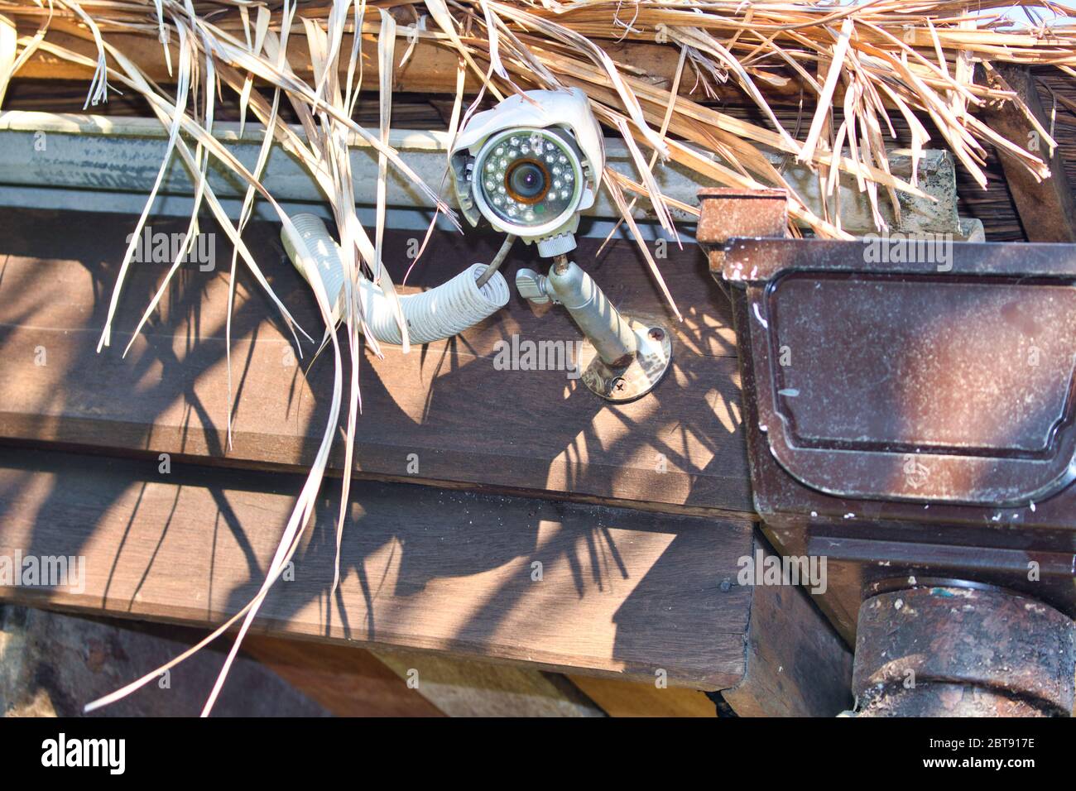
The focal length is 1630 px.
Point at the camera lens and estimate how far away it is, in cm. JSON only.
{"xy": [527, 178], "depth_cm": 91.4}
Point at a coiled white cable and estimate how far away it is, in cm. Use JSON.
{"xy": [416, 307], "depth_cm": 101.8}
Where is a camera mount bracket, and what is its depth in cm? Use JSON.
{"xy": [606, 333], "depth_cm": 99.7}
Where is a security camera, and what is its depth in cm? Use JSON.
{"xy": [530, 165], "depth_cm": 91.0}
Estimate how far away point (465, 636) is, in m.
1.028
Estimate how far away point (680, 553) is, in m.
1.016
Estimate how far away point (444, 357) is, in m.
1.086
